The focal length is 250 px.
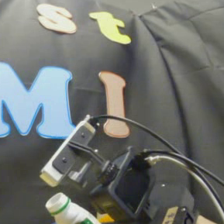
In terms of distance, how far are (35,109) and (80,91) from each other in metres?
0.224

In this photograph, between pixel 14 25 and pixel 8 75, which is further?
pixel 14 25

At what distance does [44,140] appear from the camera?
2.741ft

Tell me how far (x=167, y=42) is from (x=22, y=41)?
797 millimetres

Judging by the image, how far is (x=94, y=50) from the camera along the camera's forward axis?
1143 mm

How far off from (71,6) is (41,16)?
0.767 ft

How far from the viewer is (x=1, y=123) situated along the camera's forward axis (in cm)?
76.9

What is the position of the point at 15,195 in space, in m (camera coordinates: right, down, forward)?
(-0.306, 0.308, 0.722)

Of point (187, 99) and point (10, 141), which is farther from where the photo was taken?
point (187, 99)

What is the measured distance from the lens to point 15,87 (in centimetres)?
84.5

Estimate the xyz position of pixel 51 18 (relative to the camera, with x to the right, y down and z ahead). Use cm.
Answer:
(-22.5, -52.2, 111.9)

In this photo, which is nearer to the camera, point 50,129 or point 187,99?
point 50,129

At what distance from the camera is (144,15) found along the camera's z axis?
148.1cm

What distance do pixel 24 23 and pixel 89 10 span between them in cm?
43.8

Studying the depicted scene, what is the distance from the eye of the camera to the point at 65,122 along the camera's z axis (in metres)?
0.903

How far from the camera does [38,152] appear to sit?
0.809 metres

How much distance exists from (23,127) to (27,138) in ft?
0.155

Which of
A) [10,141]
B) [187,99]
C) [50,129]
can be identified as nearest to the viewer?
[10,141]

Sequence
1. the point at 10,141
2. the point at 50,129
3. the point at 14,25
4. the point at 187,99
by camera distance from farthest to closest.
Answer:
the point at 187,99 > the point at 14,25 > the point at 50,129 > the point at 10,141

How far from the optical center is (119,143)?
3.388 feet

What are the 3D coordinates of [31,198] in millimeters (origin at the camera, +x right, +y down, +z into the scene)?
(-260, 322, 749)

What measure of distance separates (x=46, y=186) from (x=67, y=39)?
73.0 centimetres

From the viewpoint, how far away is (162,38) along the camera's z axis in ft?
4.505
